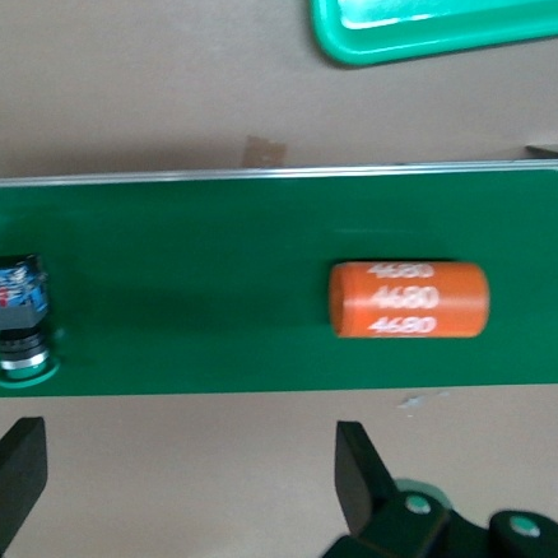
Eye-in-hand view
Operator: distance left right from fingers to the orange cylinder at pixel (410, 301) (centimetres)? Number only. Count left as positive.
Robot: -11.5
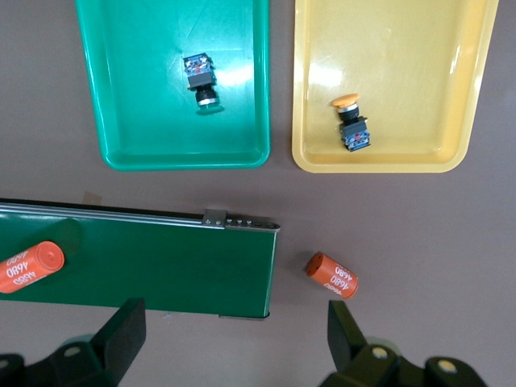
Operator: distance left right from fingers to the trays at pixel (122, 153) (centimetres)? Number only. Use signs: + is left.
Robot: 20.0
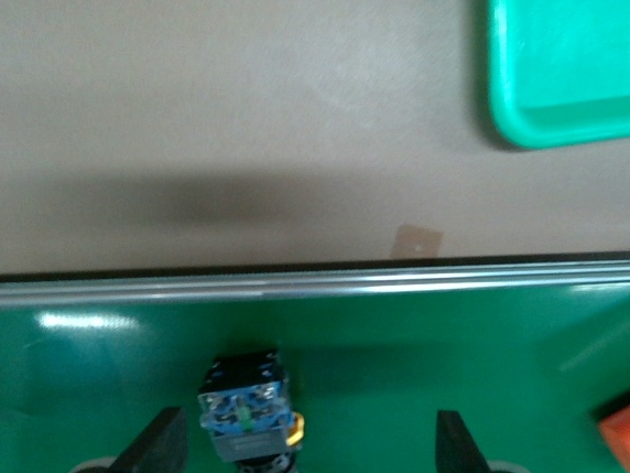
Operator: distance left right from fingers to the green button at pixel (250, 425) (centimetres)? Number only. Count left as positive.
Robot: 3.1
